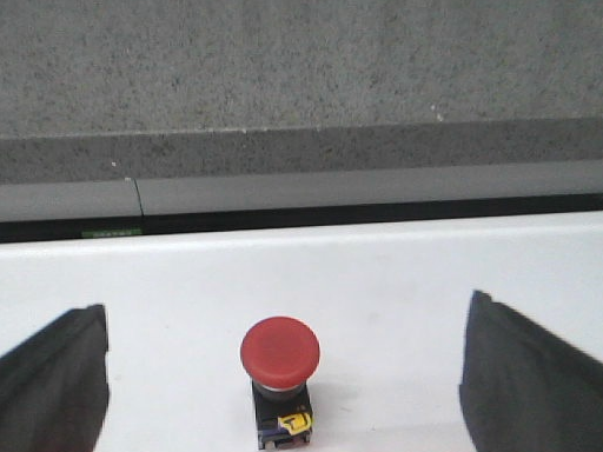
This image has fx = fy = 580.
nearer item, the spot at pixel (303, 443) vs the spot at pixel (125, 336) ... the spot at pixel (303, 443)
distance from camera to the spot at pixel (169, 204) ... 42.9 centimetres
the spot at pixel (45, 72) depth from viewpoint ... 40.9 centimetres
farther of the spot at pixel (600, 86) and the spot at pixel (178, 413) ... the spot at pixel (600, 86)
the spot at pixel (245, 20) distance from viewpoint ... 47.6 centimetres
